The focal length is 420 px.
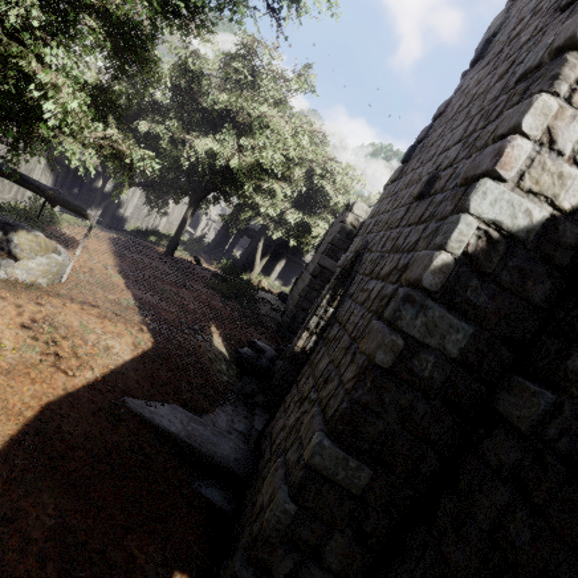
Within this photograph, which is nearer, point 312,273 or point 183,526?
point 183,526

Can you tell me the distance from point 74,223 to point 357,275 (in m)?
12.3

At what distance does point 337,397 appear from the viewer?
467 centimetres

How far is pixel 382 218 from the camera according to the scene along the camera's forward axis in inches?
321

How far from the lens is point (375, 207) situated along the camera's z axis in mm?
9646

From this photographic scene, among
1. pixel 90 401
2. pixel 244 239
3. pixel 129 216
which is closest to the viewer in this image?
pixel 90 401

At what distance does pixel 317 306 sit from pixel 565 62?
19.7ft

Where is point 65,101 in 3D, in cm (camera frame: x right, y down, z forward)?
(-214, -180, 387)

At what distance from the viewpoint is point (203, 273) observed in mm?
16348

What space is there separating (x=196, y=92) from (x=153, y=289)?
7.53m

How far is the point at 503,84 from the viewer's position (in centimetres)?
548

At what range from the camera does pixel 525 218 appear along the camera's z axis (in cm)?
413

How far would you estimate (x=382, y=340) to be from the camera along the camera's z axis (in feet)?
13.8

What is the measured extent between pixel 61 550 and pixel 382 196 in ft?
27.7

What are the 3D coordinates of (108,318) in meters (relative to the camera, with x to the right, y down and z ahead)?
(-3.49, 0.58, 7.83)

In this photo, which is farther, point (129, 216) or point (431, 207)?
point (129, 216)

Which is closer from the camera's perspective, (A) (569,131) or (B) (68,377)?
(A) (569,131)

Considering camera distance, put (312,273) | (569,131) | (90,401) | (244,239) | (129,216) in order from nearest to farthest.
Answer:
1. (569,131)
2. (90,401)
3. (312,273)
4. (129,216)
5. (244,239)

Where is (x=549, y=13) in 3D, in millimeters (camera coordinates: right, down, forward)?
(2986, -3188, 5300)

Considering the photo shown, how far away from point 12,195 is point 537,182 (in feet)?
67.0

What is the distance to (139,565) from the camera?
4376 millimetres

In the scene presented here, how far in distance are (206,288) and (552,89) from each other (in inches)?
467

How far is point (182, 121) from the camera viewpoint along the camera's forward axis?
51.5 ft
